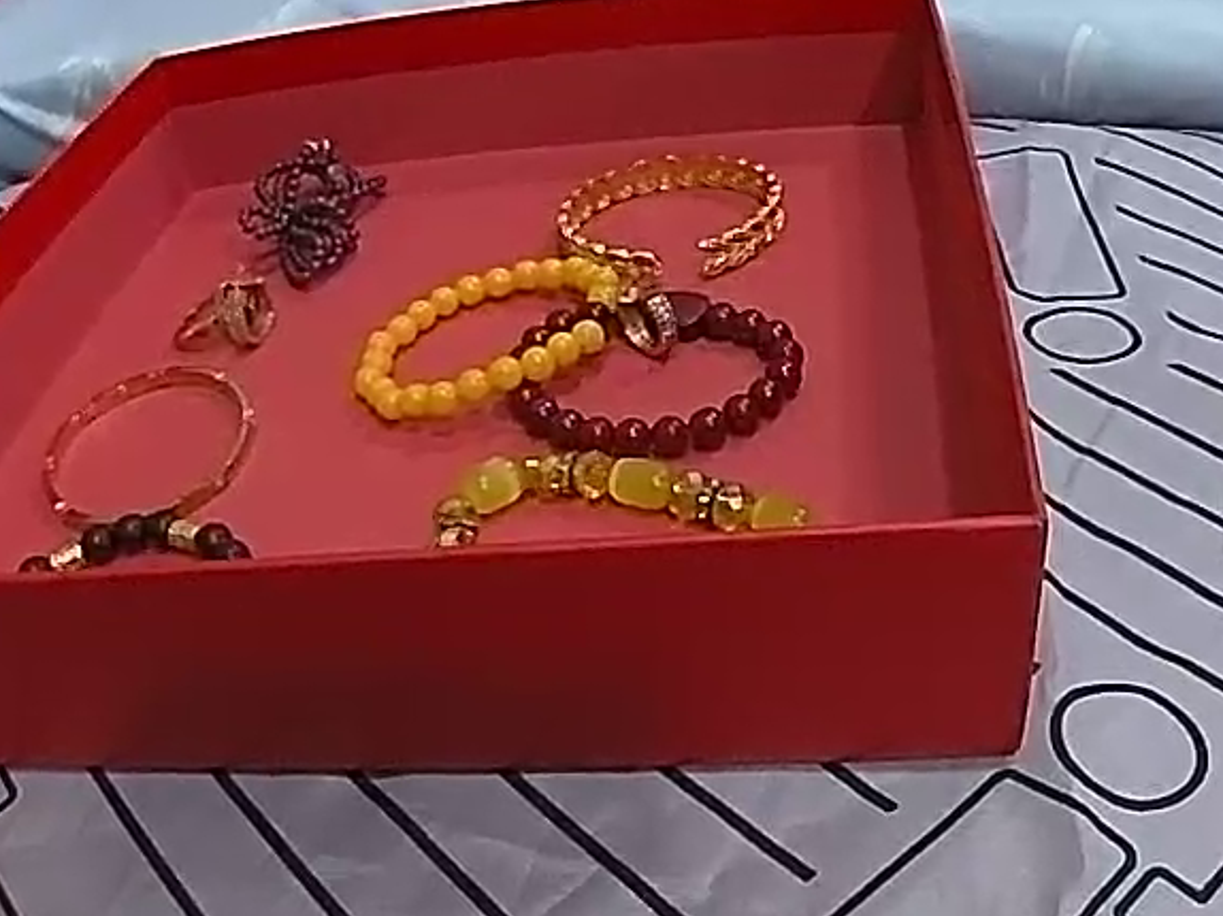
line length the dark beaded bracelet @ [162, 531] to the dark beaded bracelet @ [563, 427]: 0.09 m
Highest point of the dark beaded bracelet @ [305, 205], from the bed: 0.02 m
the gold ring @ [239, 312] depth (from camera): 0.31 m
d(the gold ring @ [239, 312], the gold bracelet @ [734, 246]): 0.13 m
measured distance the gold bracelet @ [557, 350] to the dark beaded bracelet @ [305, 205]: 0.12 m
